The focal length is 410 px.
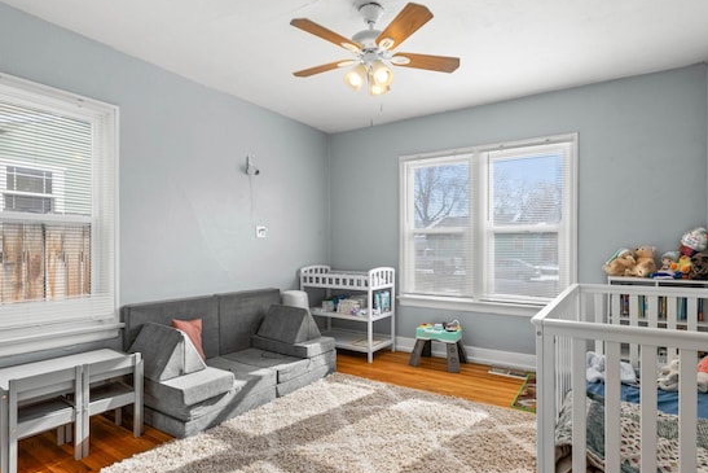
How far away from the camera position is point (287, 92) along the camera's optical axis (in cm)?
372

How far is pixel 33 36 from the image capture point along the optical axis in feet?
8.46

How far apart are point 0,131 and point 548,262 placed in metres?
4.06

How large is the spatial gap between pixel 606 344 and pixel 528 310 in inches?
101

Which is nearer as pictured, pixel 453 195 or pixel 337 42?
pixel 337 42

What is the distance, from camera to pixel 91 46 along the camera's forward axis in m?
2.85

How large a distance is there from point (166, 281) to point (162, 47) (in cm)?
172

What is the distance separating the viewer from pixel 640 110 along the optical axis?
10.4ft

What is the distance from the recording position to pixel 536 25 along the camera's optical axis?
8.13 feet

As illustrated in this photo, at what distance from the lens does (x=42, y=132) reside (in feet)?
8.68

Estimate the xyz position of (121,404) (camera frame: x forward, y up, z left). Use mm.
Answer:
(2516, -1004, 1383)

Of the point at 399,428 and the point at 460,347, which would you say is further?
the point at 460,347

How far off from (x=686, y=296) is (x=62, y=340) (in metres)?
3.85

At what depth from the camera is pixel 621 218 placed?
3.27 metres

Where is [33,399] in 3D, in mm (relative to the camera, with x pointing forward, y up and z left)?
(2340, -896, 1757)

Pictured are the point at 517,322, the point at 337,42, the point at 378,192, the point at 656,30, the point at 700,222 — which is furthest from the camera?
the point at 378,192

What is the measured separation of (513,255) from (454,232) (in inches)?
24.3

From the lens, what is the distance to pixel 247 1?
2.34 m

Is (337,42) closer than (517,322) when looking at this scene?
Yes

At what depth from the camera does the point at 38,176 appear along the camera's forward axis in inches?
103

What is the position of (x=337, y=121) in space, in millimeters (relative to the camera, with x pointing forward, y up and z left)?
(4537, 1269, 177)

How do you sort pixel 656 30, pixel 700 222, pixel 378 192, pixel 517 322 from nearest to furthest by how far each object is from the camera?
1. pixel 656 30
2. pixel 700 222
3. pixel 517 322
4. pixel 378 192

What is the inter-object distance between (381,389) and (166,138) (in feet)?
8.61
